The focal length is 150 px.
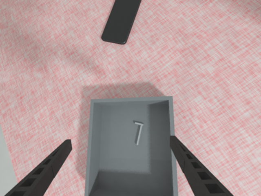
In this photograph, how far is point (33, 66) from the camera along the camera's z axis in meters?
0.407

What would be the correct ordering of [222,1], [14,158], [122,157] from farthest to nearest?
[14,158]
[222,1]
[122,157]

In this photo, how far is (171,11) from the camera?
35.2 cm

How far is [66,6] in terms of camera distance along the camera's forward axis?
0.429 m

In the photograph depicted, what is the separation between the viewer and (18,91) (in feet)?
1.313

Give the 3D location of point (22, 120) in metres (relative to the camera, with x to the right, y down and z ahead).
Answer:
(-0.280, 0.059, 0.377)

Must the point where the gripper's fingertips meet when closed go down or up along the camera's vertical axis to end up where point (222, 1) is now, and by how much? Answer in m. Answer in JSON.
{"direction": "up", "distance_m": 0.265}

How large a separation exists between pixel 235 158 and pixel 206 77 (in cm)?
16.0

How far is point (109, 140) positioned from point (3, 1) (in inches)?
23.53

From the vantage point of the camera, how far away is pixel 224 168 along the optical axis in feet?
0.859

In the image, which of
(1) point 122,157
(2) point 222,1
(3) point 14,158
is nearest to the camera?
(1) point 122,157

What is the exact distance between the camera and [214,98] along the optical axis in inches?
11.42

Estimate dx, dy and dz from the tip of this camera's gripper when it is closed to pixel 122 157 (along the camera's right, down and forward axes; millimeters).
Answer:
(-6, 76, 147)

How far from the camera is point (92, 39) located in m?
0.384

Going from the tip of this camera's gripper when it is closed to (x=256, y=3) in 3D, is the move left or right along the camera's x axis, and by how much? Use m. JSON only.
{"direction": "right", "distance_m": 0.281}

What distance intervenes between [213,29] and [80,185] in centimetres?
44.2

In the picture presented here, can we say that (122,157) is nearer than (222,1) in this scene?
Yes

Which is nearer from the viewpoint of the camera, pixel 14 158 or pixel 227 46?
pixel 227 46

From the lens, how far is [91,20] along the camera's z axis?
1.306 ft

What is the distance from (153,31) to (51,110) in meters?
0.317

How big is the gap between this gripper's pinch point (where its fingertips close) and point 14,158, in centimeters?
35.7

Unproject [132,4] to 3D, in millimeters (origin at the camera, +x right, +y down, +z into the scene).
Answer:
(4, -237, 370)

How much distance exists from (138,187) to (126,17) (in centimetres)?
38.7

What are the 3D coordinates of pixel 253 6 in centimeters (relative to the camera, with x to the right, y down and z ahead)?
(26.4, -19.5, 31.2)

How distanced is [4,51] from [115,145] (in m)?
0.449

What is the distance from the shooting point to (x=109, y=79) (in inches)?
13.74

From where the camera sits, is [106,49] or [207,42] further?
[106,49]
